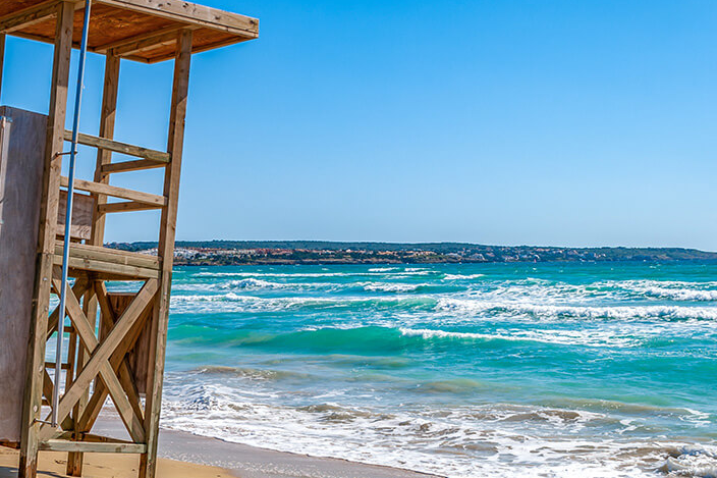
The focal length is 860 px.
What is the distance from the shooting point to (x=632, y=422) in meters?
11.6

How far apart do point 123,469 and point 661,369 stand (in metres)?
12.0

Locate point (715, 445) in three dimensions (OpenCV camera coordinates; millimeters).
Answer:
(4053, 2348, 9941)

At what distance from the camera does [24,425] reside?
5823mm

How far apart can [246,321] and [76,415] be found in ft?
71.6

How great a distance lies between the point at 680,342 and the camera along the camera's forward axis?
69.7 ft

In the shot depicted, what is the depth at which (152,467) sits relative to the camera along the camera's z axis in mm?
6607

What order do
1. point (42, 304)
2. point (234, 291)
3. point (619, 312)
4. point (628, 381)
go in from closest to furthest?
point (42, 304) < point (628, 381) < point (619, 312) < point (234, 291)

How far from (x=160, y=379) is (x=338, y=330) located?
1760 centimetres

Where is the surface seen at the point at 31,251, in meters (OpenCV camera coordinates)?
(-2.24, 0.08, 5.87)

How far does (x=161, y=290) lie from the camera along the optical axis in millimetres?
6473

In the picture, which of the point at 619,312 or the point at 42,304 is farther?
the point at 619,312

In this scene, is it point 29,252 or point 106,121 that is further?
point 106,121

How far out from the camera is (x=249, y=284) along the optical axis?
178 ft

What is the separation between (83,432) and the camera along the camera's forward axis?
7089 mm

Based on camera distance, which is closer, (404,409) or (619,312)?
(404,409)

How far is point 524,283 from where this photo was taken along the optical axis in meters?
52.0

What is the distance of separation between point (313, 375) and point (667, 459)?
827cm

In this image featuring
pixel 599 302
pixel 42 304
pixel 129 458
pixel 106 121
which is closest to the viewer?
pixel 42 304

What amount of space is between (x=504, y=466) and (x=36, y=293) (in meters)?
5.20

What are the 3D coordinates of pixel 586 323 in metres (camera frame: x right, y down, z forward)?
(7.10, 2.64, 27.16)

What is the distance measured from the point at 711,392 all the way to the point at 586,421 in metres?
3.82

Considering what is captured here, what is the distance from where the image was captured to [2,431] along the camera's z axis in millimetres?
5827
